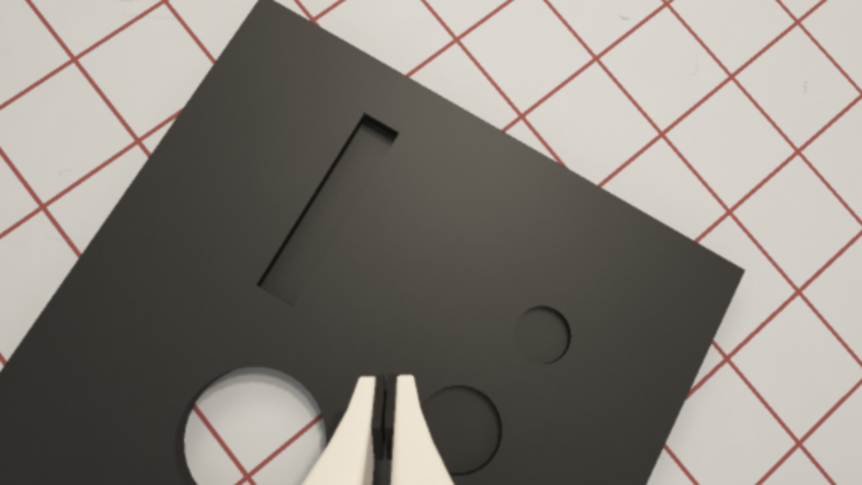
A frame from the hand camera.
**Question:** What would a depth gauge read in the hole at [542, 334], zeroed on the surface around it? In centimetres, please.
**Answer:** 0.3

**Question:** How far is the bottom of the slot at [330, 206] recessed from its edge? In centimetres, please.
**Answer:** 0.6

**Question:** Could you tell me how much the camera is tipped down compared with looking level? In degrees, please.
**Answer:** 79

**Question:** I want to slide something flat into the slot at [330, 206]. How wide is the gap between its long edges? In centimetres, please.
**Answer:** 1.3

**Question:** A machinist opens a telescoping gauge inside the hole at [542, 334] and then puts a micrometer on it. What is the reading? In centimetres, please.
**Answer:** 1.8

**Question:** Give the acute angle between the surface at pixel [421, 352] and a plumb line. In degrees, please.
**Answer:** 90

